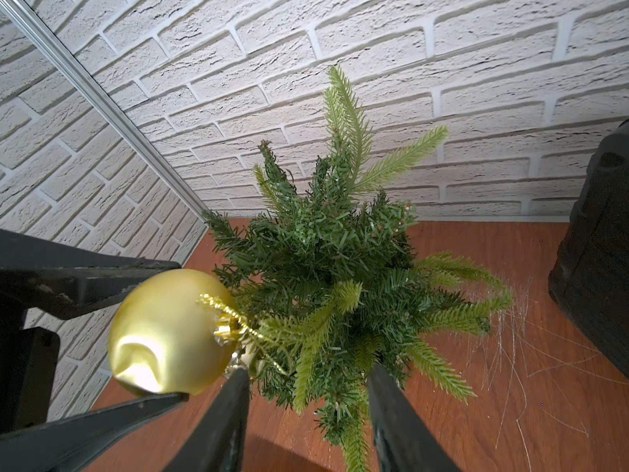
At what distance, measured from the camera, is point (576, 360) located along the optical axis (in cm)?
35.5

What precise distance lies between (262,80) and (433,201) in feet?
1.34

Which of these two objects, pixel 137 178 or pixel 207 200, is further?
pixel 207 200

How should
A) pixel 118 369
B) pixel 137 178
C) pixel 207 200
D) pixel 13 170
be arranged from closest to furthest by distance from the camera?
pixel 118 369 < pixel 13 170 < pixel 137 178 < pixel 207 200

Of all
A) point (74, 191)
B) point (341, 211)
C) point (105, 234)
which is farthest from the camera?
point (105, 234)

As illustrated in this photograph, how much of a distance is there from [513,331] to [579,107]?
30.4cm

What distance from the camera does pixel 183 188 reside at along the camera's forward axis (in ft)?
2.76

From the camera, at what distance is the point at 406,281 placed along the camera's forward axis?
9.74 inches

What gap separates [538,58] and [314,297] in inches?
15.96

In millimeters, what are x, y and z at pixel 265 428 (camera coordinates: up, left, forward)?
(-313, 85, 466)

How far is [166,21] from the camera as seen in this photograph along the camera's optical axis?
1.533 ft

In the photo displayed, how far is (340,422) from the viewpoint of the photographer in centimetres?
22.9

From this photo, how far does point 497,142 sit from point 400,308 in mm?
351

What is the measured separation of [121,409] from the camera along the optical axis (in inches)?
3.90

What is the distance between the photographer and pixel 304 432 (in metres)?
0.44

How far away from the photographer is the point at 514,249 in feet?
1.52

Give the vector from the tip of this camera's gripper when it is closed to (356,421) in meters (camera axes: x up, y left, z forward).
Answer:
(-0.102, -0.037, 0.139)

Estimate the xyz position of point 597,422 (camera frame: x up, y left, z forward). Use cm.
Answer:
(-20.3, -33.0, 31.8)

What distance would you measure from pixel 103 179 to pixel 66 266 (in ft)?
2.31

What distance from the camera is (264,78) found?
0.49 metres

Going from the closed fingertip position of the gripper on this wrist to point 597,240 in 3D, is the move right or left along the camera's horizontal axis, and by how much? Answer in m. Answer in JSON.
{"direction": "right", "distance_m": 0.282}

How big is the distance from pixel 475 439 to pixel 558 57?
46.5 cm

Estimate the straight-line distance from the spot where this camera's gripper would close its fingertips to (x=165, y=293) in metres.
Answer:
0.07

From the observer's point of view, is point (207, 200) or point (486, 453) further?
point (207, 200)

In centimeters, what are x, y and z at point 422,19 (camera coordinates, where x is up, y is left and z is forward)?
(26.2, -14.0, 34.2)

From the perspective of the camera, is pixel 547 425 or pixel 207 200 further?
pixel 207 200

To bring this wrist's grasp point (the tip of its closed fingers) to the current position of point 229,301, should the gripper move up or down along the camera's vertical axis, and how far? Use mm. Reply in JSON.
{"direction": "up", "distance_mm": 20}
